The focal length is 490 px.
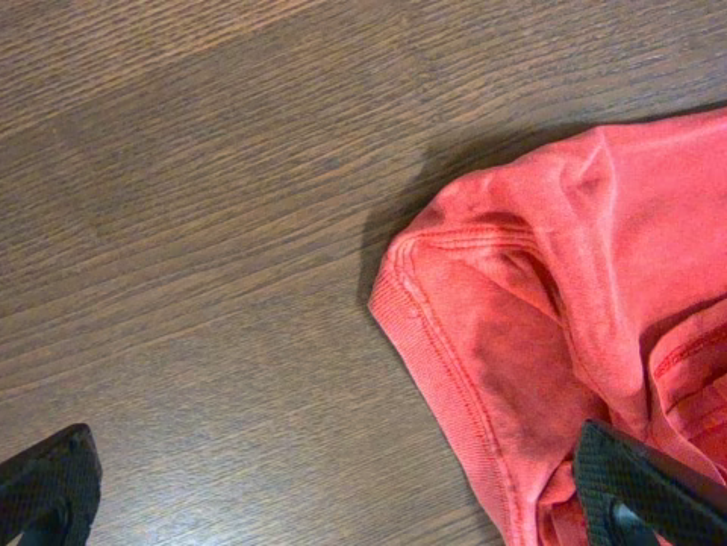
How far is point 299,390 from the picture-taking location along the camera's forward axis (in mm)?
221

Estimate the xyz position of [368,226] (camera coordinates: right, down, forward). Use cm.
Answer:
(0.2, -2.0, 21.0)

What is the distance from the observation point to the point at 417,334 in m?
0.208

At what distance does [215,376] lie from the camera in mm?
217

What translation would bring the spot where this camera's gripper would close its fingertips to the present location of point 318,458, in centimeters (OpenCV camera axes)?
(-1.5, 5.2, 13.2)

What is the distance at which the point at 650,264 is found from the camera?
0.681 feet

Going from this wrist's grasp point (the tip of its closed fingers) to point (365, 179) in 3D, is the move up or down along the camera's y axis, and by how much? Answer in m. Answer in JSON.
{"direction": "up", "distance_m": 0.073}

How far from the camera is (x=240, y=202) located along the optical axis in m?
0.205

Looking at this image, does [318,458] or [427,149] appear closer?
[427,149]

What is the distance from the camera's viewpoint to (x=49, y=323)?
20.9 cm

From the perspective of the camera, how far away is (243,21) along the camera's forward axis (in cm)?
19.3

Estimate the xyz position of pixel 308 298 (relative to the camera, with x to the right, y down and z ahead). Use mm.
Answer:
(-24, 11, 214)

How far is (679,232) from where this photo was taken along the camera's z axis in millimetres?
208

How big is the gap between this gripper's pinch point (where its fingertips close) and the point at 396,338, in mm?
118

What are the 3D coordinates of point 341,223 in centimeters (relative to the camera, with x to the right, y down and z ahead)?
(-1.0, -2.1, 20.9)

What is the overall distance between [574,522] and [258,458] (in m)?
0.143

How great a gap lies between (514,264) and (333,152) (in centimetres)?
8.7

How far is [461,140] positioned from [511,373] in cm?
10.1

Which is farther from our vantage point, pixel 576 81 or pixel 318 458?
pixel 318 458

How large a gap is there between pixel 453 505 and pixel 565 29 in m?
0.215

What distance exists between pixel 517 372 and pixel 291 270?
106 mm

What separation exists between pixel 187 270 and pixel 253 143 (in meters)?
0.061

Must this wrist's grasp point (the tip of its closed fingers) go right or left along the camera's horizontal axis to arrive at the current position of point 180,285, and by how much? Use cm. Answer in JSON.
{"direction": "left", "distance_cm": 7.4}

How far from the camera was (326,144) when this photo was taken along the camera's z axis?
0.666ft
